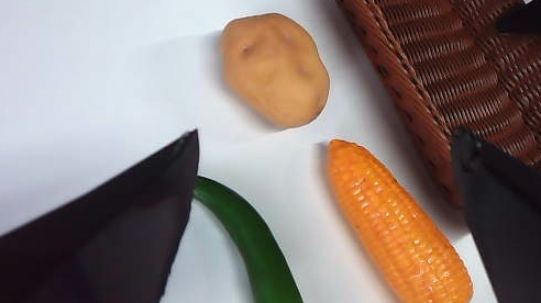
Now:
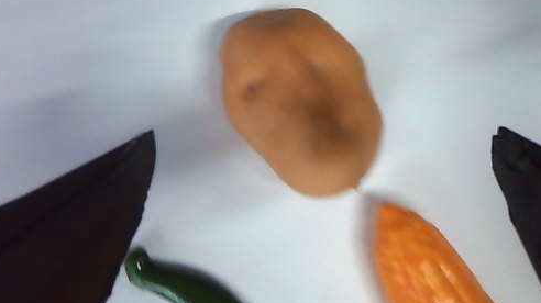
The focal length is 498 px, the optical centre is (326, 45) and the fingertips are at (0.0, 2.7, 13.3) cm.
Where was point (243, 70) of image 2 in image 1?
[240, 40]
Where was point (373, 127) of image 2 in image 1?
[324, 77]
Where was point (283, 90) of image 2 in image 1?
[267, 47]
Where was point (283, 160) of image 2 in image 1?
[269, 91]
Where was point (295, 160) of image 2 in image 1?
[276, 90]
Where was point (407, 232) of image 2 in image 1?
[350, 148]
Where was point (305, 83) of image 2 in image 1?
[281, 43]
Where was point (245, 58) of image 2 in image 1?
[242, 32]
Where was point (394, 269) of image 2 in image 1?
[341, 171]
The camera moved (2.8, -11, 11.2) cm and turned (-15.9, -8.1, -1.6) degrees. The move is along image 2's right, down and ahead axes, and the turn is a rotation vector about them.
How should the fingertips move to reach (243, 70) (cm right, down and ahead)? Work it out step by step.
Same point in image 1: (240, 40)
Lens distortion: small
Without the rotation = (240, 40) rotated by (15.9, 8.1, 1.6) degrees = (312, -103)
Shift in y = -103 - 70 = -173 px
Pixels from centre = -103 - 45 = -148 px
Depth = (focal length × move down - pixels from centre × move ahead) / shift = (498 × (-11) - (-148) × 11.2) / (-173) = (-5478 - (-1657.6)) / (-173) = -3820.4 / (-173) = 22.1 cm
Right of the camera = (x - centre x) × depth / focal length = (243 - 326) × 22.1 / 498 = -3.7 cm
Down from the camera = (y - centre y) × depth / focal length = (70 - 45) × 22.1 / 498 = 1.1 cm
From the fingertips = (right, down, depth) - fingertips = (-3.7, 1.1, 22.1) - (0.0, 2.7, 13.3) = (-3.7, -1.6, 8.8) cm
Between the fingers? no
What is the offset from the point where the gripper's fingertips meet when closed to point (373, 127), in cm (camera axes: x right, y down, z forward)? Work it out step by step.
Same point in image 1: (324, 77)
Lens distortion: small
Without the rotation = (324, 77) rotated by (15.9, 8.1, 1.6) degrees = (397, -63)
Shift in y = -63 - 127 = -190 px
Pixels from centre = -63 - 45 = -108 px
Depth = (focal length × move down - pixels from centre × move ahead) / shift = (498 × (-11) - (-108) × 11.2) / (-190) = (-5478 - (-1209.6)) / (-190) = -4268.4 / (-190) = 22.5 cm
Right of the camera = (x - centre x) × depth / focal length = (373 - 326) × 22.5 / 498 = 2.1 cm
Down from the camera = (y - centre y) × depth / focal length = (127 - 45) × 22.5 / 498 = 3.7 cm
From the fingertips = (right, down, depth) - fingertips = (2.1, 3.7, 22.5) - (0.0, 2.7, 13.3) = (2.1, 1.0, 9.2) cm
Between the fingers? no
